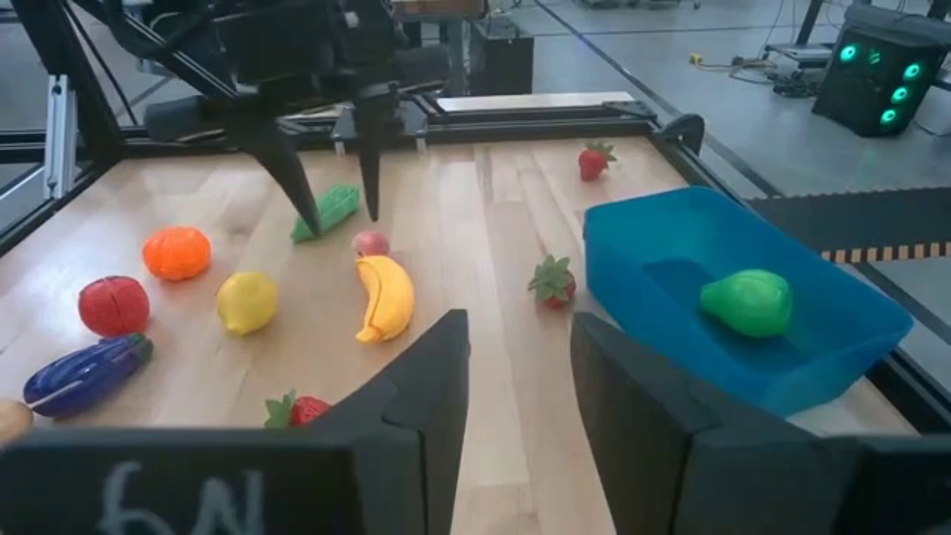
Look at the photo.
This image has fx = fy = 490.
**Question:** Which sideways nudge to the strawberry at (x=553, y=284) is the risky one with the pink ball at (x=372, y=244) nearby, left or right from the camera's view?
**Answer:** left

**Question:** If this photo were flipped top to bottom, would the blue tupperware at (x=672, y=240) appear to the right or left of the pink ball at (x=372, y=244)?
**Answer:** right

